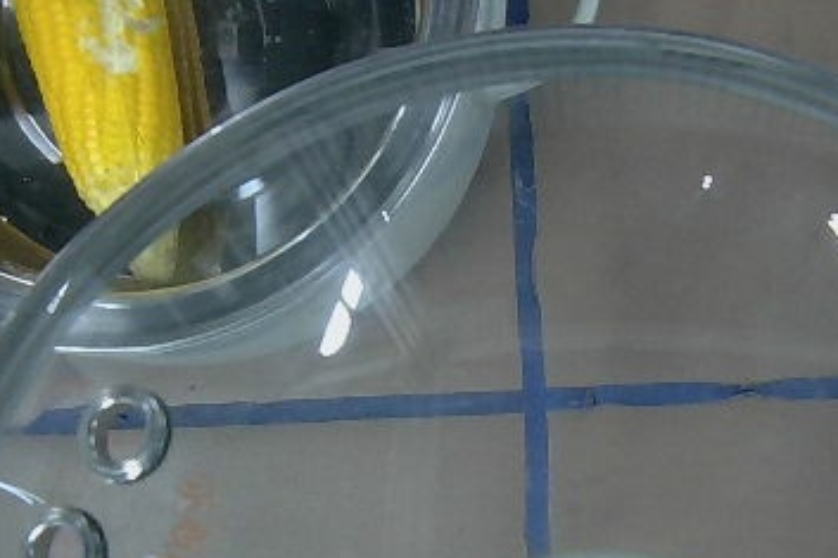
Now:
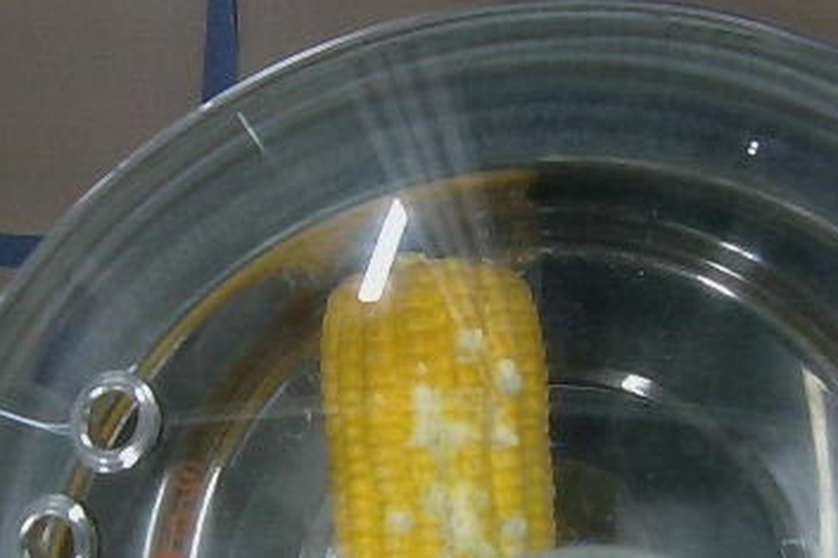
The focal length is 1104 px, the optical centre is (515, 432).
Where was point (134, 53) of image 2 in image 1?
out of view
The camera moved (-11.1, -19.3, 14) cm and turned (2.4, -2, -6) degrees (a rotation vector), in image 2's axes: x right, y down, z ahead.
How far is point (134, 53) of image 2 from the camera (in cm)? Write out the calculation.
Match in image 1: out of view, so can't triangulate
Estimated depth ≈ 32.2 cm
